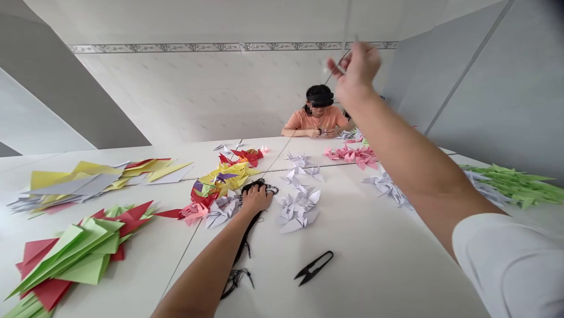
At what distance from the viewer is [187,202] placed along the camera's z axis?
54.9 centimetres

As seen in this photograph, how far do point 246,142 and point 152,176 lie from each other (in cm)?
59.8

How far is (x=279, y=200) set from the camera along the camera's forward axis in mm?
447

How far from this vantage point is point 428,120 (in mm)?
1350

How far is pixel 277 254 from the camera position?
330 millimetres

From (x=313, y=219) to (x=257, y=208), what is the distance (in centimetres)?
16.7

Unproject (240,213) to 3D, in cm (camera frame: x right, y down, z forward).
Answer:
(-10.5, 18.5, 37.1)

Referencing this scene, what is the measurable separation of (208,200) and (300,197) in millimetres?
301

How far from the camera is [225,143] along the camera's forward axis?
113.7 cm

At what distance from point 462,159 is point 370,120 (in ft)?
2.814

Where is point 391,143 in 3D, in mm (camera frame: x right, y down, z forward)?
(167, -32, 206)

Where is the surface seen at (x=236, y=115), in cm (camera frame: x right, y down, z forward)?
(-61.7, -79.9, 205.5)

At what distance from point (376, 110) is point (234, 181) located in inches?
22.55

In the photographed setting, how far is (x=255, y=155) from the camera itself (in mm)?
781

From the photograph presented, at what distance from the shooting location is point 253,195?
479 mm

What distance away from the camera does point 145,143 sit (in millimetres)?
1837

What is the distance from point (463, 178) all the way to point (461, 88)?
1617mm

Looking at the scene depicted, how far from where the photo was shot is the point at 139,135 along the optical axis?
173.0 cm
